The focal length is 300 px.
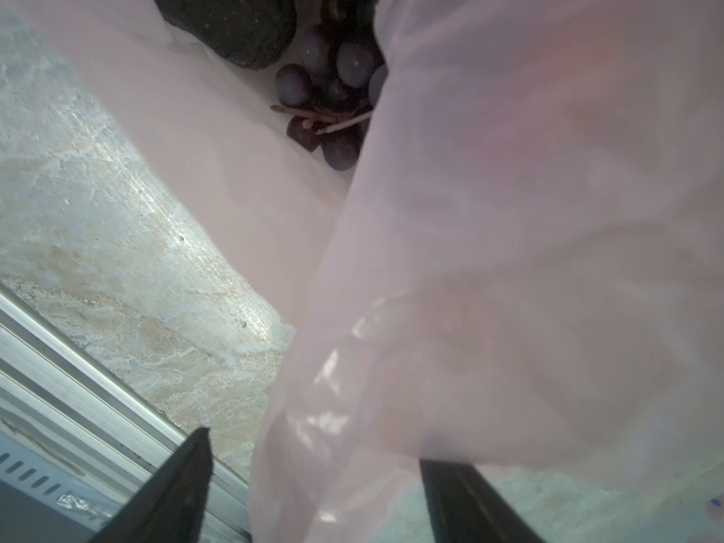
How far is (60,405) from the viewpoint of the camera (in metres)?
0.20

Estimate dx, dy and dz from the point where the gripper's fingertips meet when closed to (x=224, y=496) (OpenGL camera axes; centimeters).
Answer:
(-11.5, -14.3, -17.1)

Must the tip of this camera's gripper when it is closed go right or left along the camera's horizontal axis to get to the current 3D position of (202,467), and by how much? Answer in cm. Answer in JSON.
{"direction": "left", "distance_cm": 3.2}

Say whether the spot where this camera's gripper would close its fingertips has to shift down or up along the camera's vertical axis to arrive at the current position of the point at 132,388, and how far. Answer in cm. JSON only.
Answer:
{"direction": "down", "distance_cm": 3.1}

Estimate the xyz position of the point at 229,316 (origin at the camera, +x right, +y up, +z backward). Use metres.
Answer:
(-0.095, -0.030, -0.204)

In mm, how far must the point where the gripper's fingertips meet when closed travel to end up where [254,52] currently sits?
163

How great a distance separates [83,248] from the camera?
164mm

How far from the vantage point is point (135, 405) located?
0.21 metres

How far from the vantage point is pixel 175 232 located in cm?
17.6

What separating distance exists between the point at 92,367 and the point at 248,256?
137mm

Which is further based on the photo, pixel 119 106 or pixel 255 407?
pixel 255 407

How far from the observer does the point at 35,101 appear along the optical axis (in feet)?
0.45

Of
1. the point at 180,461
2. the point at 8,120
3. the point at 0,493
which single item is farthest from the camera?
the point at 0,493

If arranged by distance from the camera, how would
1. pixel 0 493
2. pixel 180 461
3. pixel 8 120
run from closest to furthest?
pixel 180 461 < pixel 8 120 < pixel 0 493

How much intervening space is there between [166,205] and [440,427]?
179 millimetres

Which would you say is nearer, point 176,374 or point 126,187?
point 126,187

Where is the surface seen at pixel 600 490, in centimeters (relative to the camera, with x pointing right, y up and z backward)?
(27.4, -23.9, -39.8)

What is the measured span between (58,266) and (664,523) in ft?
2.44

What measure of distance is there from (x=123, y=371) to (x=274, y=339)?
11.1 centimetres

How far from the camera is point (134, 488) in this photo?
0.777 ft

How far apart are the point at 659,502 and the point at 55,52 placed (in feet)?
2.34

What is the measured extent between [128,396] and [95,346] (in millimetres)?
45

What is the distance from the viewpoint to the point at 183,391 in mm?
216

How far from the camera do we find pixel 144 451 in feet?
0.74

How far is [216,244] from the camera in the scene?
0.606ft

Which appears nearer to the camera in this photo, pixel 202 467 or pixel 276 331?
pixel 202 467

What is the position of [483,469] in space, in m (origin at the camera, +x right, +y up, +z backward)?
(0.128, -0.201, -0.350)
